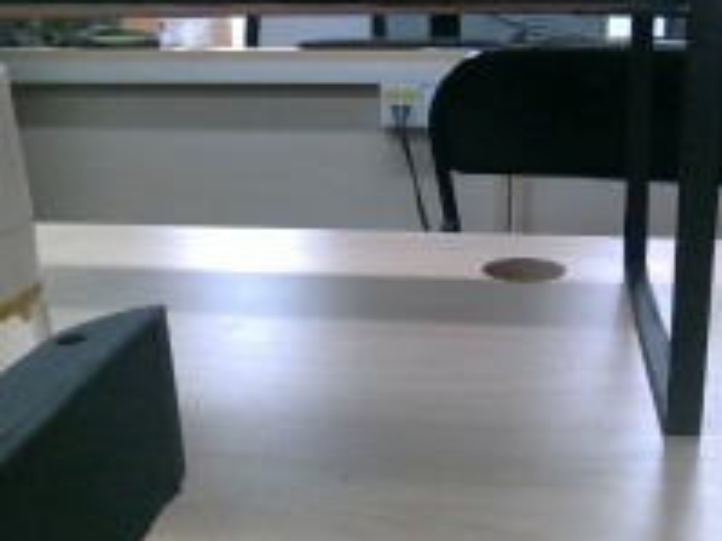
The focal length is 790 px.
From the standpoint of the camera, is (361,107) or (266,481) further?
(361,107)

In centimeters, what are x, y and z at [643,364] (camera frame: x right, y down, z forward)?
(12.6, 4.2, 33.8)

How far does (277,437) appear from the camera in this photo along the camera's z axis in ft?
0.95

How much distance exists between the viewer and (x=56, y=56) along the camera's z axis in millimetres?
1670

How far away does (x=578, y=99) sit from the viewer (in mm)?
874

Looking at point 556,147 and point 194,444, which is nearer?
point 194,444

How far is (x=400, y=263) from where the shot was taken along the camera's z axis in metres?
0.50

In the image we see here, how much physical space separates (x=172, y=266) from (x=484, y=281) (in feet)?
0.64

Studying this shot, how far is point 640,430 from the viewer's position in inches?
10.97

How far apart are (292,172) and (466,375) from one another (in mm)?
1370

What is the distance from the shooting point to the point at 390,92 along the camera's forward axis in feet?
5.21

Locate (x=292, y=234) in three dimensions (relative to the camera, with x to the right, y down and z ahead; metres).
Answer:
(-0.047, -0.026, 0.587)

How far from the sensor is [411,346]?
0.37 metres

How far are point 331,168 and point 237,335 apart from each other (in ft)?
4.21

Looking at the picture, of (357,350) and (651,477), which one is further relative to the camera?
(357,350)

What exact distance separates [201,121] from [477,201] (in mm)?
590

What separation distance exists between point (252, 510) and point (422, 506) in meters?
0.05

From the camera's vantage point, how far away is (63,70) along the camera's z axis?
1670mm

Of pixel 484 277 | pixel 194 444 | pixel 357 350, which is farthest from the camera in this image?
pixel 484 277

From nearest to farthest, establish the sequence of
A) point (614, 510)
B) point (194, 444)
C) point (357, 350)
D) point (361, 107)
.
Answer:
point (614, 510) → point (194, 444) → point (357, 350) → point (361, 107)

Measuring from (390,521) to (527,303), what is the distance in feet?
0.70

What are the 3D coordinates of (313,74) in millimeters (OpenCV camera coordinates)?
(-87, -388, 1601)

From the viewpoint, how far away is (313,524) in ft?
0.78
